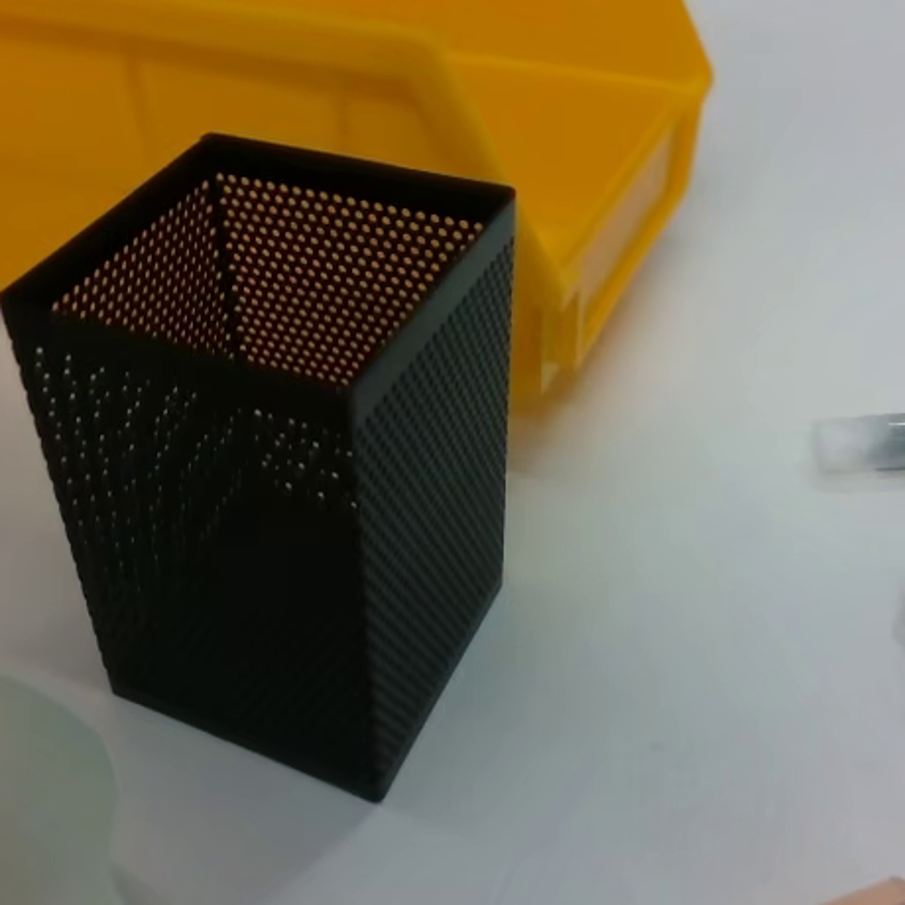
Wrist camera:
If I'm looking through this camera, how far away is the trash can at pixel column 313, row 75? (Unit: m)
0.285 metres

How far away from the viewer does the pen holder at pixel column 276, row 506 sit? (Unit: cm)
20.8 centimetres

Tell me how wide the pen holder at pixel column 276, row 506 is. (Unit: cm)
10.0 centimetres

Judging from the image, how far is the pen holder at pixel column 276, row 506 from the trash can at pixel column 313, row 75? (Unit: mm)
125 millimetres

